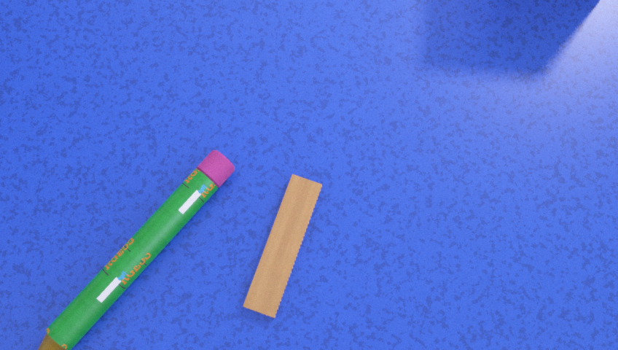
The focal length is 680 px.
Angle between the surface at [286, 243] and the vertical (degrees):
90
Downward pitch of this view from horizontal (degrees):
75
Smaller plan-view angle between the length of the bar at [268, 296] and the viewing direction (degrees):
16
